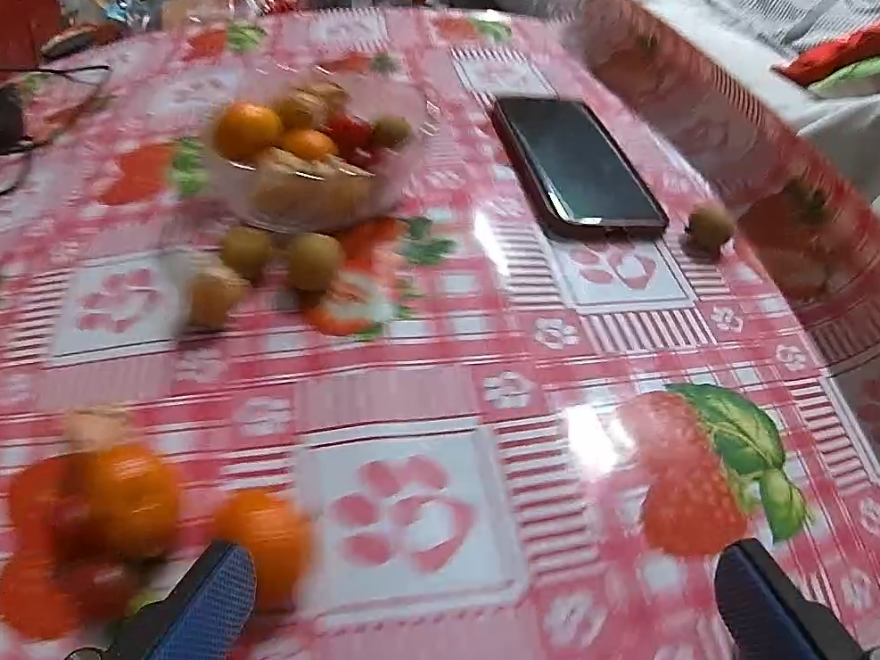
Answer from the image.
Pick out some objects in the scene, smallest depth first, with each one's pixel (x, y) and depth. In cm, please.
- orange fruit: [132, 496]; 14.2 cm
- orange fruit: [276, 536]; 14.2 cm
- brown round fruit: [247, 251]; 21.9 cm
- brown round fruit: [315, 260]; 22.2 cm
- clear plastic fruit bowl: [316, 202]; 23.3 cm
- orange fruit: [243, 130]; 23.4 cm
- orange fruit: [309, 144]; 24.6 cm
- brown round fruit: [389, 131]; 26.4 cm
- brown round fruit: [710, 226]; 28.2 cm
- black smartphone: [579, 182]; 30.1 cm

